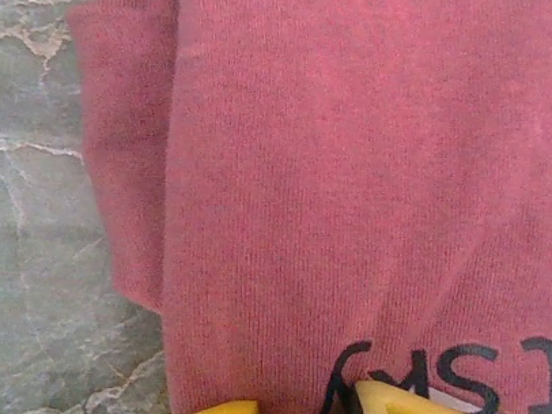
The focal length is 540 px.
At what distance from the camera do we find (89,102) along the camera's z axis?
0.330ft

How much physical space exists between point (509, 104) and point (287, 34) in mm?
49

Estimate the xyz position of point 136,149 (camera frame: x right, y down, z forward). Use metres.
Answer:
(-0.026, -0.011, 0.101)

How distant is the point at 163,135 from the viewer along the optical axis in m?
0.102

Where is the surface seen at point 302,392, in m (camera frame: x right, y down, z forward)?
(0.005, 0.033, 0.093)

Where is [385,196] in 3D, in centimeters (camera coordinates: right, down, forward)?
(2.1, -0.2, 10.3)

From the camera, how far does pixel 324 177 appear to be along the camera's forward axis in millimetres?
100

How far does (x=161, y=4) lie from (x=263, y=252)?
51mm

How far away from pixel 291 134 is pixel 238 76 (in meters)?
0.014

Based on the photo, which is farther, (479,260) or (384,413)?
(479,260)

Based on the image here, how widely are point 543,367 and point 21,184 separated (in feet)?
0.358

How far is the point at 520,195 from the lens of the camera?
4.28 inches

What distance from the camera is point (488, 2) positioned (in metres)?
0.111

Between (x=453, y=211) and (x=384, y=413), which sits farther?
(x=453, y=211)

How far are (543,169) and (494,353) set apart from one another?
0.040m

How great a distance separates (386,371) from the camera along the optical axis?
102mm

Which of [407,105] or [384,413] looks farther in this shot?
[407,105]

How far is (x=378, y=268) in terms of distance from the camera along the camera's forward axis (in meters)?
0.101

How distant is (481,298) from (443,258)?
12 mm

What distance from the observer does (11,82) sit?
0.099 metres

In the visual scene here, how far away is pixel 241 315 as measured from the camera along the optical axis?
0.310 ft
